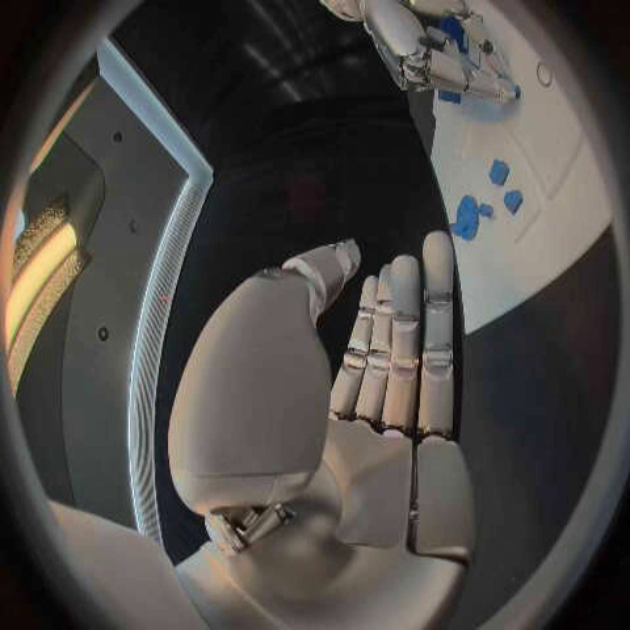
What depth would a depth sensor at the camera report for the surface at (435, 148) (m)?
0.31 metres
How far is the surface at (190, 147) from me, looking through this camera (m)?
1.23 metres
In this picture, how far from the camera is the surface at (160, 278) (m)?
1.16 metres
